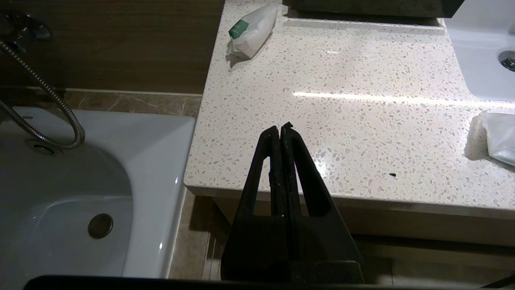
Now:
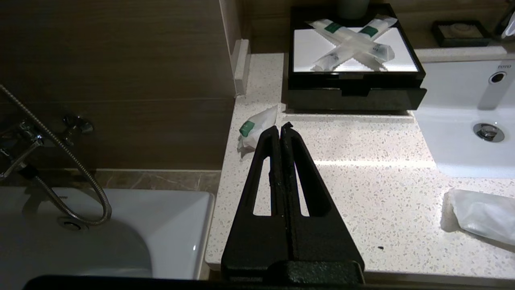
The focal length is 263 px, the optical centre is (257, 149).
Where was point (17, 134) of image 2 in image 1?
out of view
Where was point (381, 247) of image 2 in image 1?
[393, 174]
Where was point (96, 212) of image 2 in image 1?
[67, 135]
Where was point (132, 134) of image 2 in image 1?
[101, 44]
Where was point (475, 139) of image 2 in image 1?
[500, 69]
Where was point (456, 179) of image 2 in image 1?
[489, 101]
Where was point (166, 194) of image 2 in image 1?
[146, 118]
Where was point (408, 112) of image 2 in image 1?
[439, 21]
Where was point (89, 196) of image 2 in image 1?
[58, 117]
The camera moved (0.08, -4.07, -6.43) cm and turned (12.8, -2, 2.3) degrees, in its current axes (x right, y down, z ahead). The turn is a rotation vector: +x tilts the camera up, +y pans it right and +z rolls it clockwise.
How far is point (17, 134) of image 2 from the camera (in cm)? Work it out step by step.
Match in image 1: out of view, so can't triangulate
Estimated depth ≈ 55.1 cm
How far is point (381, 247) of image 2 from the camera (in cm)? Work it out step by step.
Match in image 1: (393, 174)
Lens distortion: small
Corrected for the turn = (393, 174) rotated by (-12.8, 2, -2.3) degrees = (414, 231)
Parallax in x = 414 − 381 = 33 px
Pixels from centre = 414 − 257 = 157 px
Depth = (focal length × move right − pixels from centre × move ahead) ÷ parallax = (263 × 0.08 − 157 × (-6.43)) ÷ 33 = (21.04 − (-1009.51)) ÷ 33 = 1030.55 ÷ 33 = 31.2 cm
